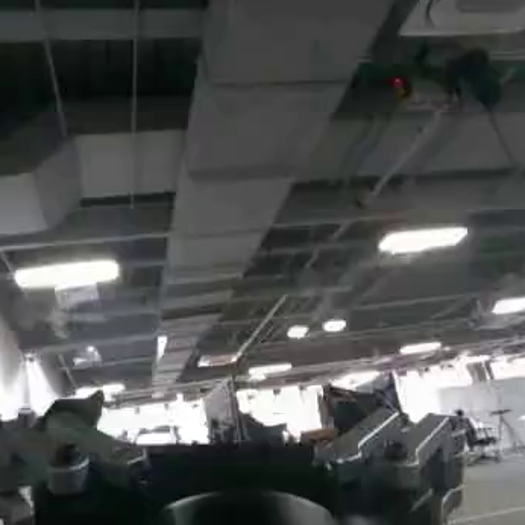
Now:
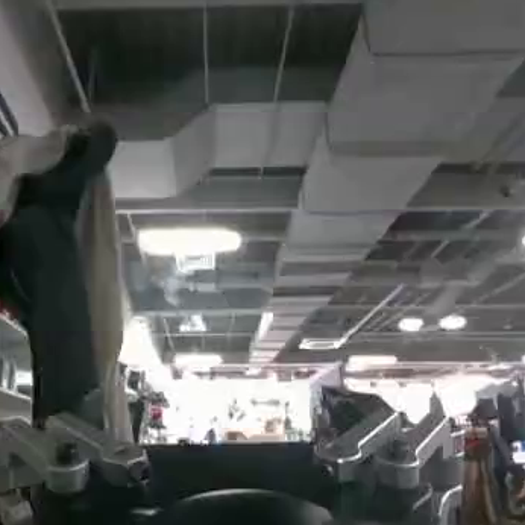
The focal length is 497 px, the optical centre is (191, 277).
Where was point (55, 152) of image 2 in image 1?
moved
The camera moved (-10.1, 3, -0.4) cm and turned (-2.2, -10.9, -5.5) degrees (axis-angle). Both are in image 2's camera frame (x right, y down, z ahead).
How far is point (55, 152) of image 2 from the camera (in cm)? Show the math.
Match in image 1: it moved, so can't triangulate
Estimated depth ≈ 42.4 cm
